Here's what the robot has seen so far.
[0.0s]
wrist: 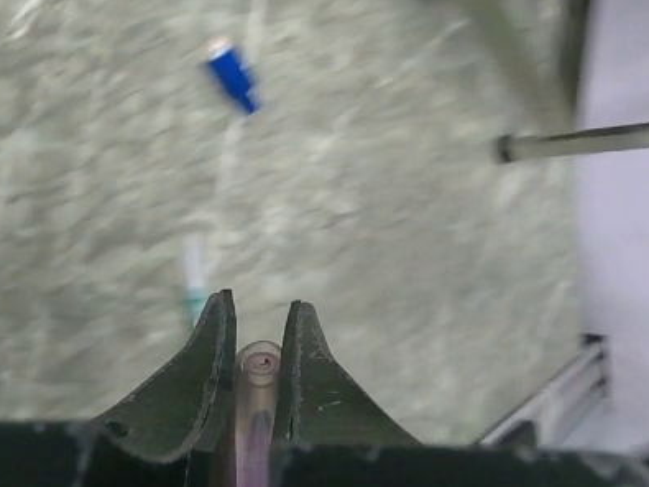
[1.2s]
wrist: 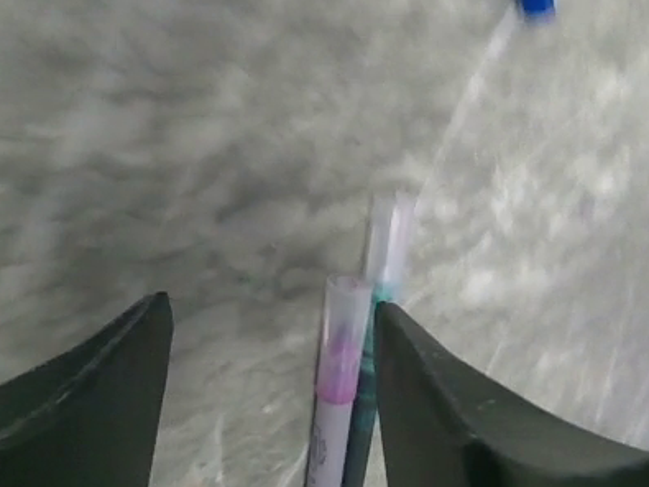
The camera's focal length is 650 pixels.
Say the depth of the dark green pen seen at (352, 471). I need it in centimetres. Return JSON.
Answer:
{"result_cm": 21.3}
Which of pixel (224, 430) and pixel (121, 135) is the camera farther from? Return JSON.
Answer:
{"result": "pixel (224, 430)"}
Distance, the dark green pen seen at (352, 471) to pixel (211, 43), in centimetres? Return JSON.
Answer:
{"result_cm": 14.3}
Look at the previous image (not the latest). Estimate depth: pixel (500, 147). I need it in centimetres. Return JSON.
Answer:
{"result_cm": 52.6}
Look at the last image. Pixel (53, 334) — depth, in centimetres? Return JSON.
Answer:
{"result_cm": 14.7}
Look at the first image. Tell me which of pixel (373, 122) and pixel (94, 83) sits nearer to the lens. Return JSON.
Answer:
{"result": "pixel (94, 83)"}
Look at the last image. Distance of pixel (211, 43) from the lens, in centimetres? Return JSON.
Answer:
{"result_cm": 14.4}
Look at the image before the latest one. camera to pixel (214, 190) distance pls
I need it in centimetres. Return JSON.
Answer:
{"result_cm": 31.3}
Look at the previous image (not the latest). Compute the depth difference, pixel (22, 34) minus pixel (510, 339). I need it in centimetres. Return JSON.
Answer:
{"result_cm": -31.5}
